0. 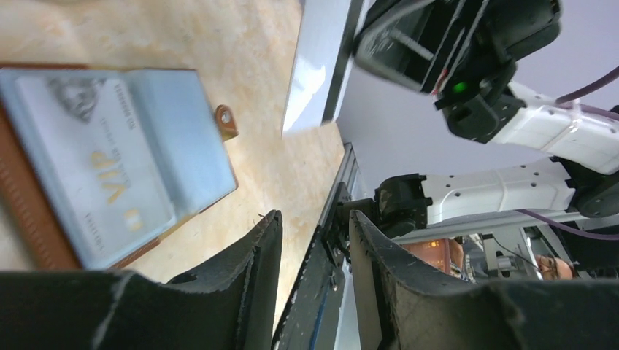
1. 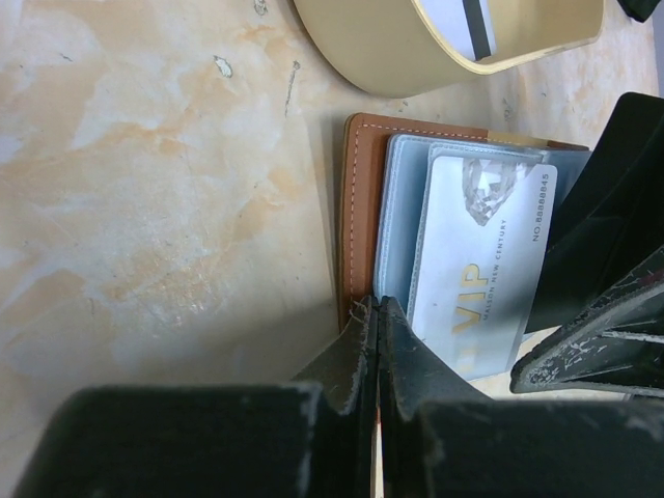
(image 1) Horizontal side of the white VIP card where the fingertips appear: left
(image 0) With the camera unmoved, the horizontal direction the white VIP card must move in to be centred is right.
